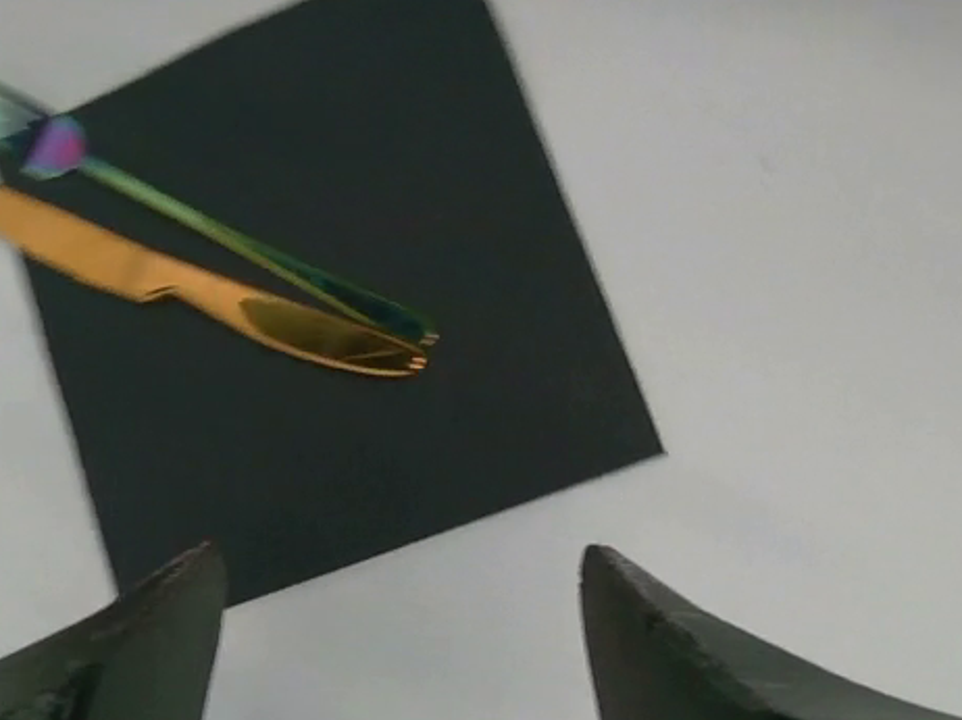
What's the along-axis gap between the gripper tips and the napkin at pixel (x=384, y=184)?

0.187 metres

